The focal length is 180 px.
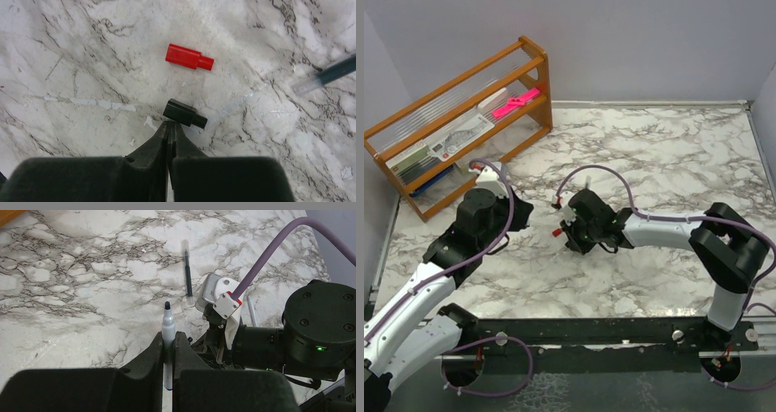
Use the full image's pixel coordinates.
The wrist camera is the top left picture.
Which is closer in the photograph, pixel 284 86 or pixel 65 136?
pixel 284 86

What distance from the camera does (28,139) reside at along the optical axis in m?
0.181

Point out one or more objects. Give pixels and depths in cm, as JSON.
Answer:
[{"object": "red pen cap", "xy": [188, 57], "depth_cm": 12.8}, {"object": "black pen cap", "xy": [184, 113], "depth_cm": 13.9}]

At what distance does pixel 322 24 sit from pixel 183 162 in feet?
0.468

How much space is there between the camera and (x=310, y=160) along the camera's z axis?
14.0 centimetres

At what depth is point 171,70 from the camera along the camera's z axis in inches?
5.62

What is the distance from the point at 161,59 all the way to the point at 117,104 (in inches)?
2.13

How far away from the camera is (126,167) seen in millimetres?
38

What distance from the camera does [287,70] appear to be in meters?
0.129

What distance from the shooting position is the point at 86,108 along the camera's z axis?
16.2 cm

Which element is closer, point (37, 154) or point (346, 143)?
point (346, 143)

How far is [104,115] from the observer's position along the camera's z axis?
161mm

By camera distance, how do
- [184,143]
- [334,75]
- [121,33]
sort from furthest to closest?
[121,33]
[334,75]
[184,143]

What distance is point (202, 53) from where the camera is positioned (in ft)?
0.448

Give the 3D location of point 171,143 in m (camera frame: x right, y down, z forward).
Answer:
(-0.004, 0.022, 0.097)

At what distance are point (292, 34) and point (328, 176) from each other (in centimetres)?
11.2

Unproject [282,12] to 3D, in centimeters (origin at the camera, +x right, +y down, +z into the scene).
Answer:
(7.0, -6.1, 12.2)

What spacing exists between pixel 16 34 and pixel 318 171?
27.8 centimetres
